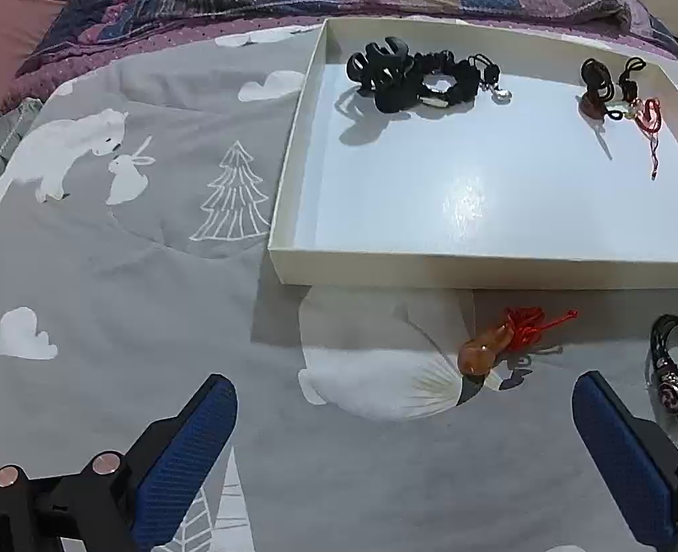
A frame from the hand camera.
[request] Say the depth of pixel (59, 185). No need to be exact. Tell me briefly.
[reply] The distance from the camera to pixel (59, 185) is 270 millimeters.
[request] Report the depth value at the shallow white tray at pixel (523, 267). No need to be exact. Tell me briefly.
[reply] The shallow white tray at pixel (523, 267) has a depth from the camera of 180 millimeters.
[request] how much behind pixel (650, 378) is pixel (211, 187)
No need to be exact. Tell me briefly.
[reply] Taking pixel (650, 378) as the reference, pixel (211, 187) is farther away by 83 millimeters.
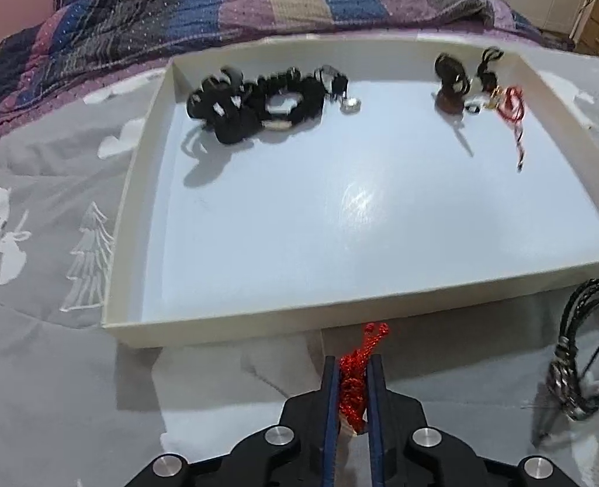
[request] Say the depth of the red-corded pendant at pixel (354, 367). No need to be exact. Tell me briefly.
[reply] The distance from the camera to the red-corded pendant at pixel (354, 367) is 116 millimeters.
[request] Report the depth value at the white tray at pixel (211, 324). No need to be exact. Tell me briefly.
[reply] The white tray at pixel (211, 324) has a depth from the camera of 149 millimeters.
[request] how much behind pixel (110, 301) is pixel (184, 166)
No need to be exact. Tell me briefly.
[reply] Taking pixel (110, 301) as the reference, pixel (184, 166) is farther away by 89 millimeters.
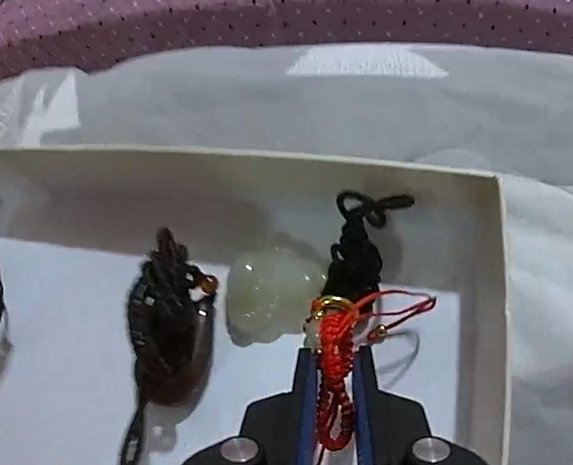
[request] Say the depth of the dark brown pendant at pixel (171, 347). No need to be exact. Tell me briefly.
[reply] The distance from the camera to the dark brown pendant at pixel (171, 347) is 126 millimeters.
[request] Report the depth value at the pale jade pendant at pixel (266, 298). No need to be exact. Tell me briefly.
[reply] The pale jade pendant at pixel (266, 298) has a depth from the camera of 149 millimeters.
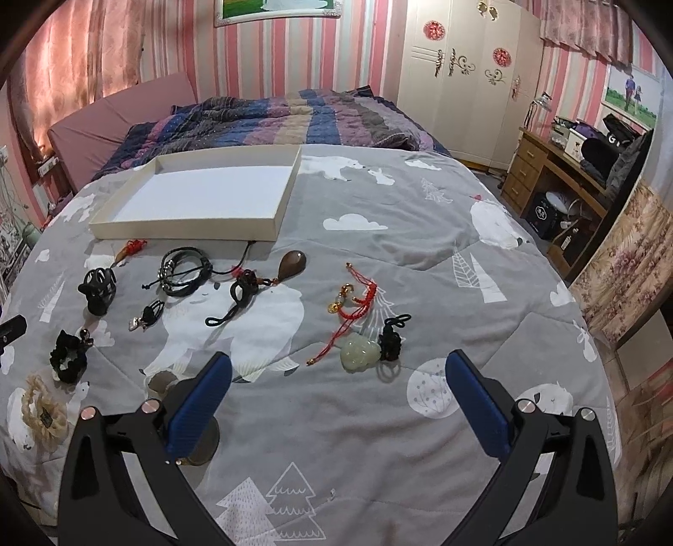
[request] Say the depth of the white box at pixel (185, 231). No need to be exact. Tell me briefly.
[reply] The distance from the camera to the white box at pixel (185, 231) is 279 millimeters.
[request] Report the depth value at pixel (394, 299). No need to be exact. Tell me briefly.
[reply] Pixel (394, 299) has a depth from the camera of 252 millimeters.
